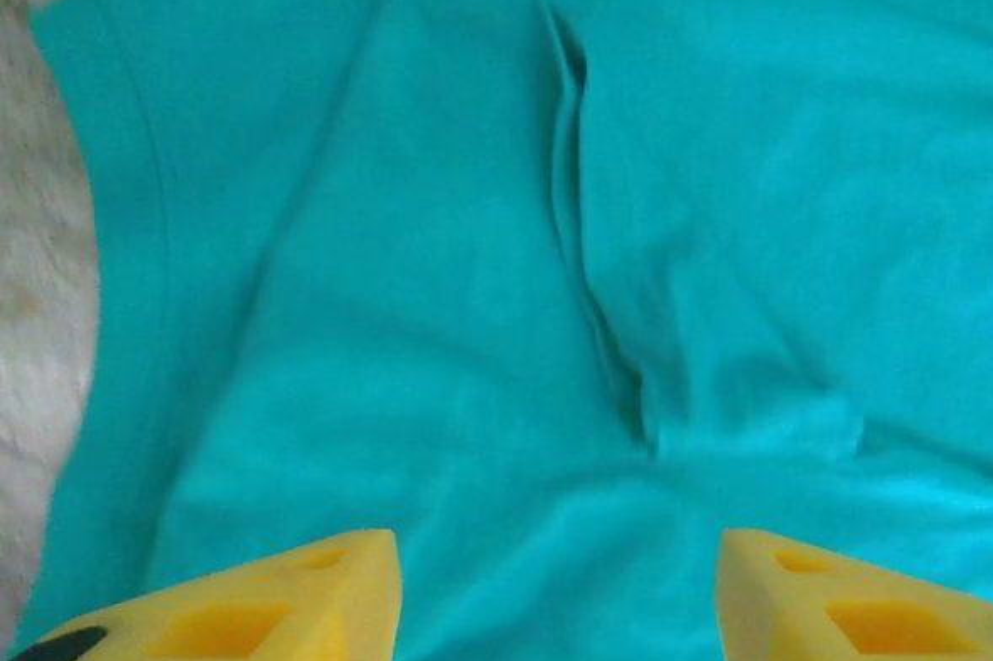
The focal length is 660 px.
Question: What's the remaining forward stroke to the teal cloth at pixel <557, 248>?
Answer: ~0.107 m.

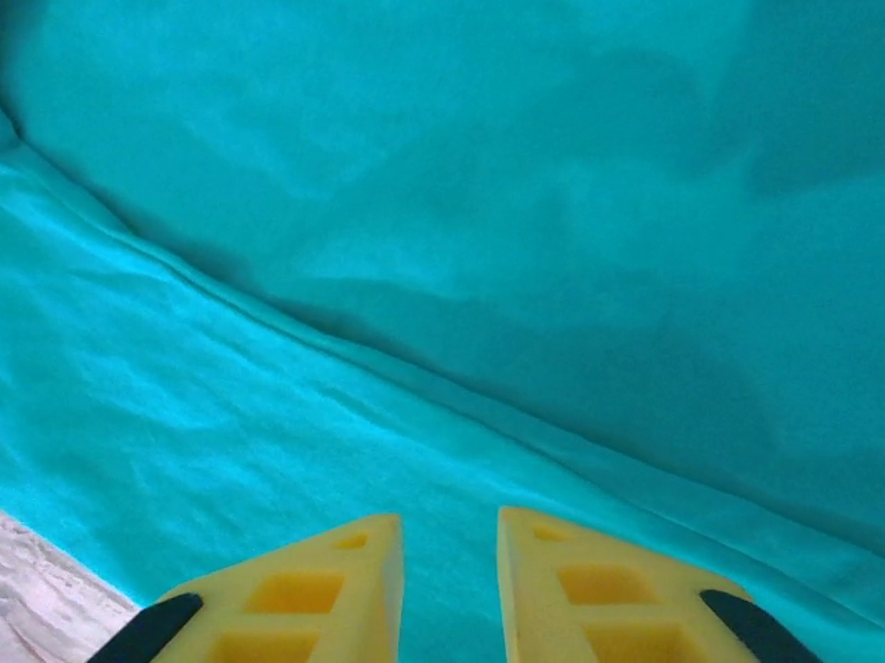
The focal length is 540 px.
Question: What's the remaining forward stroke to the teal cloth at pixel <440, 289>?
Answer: ~0.051 m.

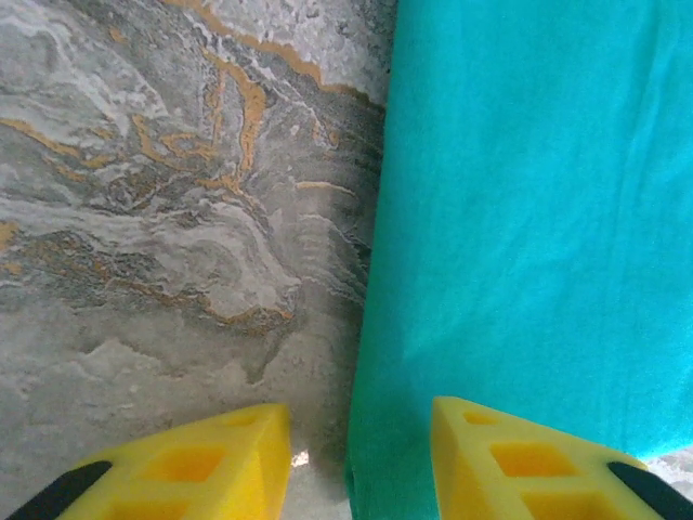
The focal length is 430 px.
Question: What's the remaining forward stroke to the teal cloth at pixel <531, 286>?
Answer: ~0.030 m.

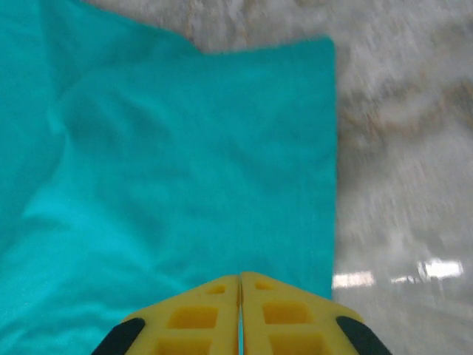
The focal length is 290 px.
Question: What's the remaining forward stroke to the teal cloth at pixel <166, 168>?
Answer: ~0.104 m.

